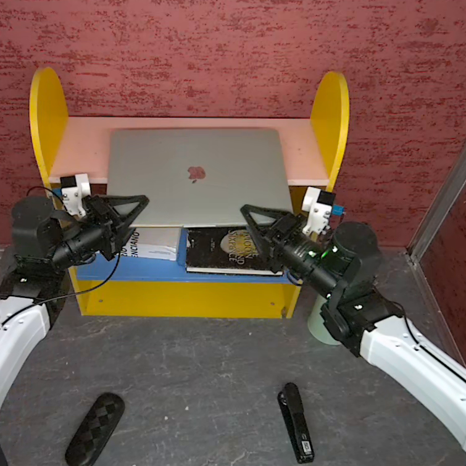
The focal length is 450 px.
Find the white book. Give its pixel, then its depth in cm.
(149, 250), 99.8 cm
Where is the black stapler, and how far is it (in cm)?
(290, 397), 90.1 cm
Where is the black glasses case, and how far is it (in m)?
(98, 426), 0.875 m
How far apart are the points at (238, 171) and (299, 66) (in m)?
0.288
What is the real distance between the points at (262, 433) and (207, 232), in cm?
46.0
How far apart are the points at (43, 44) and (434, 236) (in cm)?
105.5
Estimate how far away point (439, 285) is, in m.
1.185
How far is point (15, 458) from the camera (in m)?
0.870
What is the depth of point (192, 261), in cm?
98.3
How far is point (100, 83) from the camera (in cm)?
90.7
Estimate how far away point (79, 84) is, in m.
0.914
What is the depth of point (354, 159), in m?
1.056
